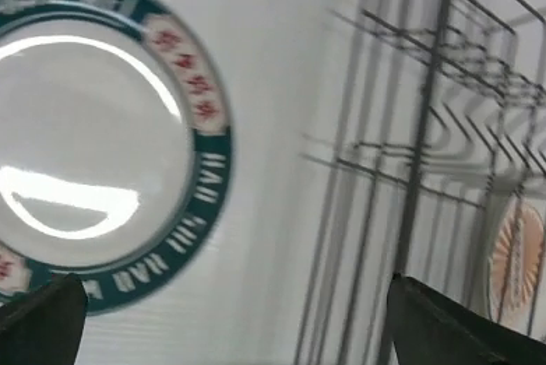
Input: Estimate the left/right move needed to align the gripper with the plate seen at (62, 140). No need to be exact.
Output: Left 10 cm.
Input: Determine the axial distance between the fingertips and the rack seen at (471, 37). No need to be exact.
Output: Roughly 37 cm.
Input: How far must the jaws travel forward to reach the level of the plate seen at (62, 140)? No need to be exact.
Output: Roughly 14 cm.
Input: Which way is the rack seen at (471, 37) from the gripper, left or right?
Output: Right.
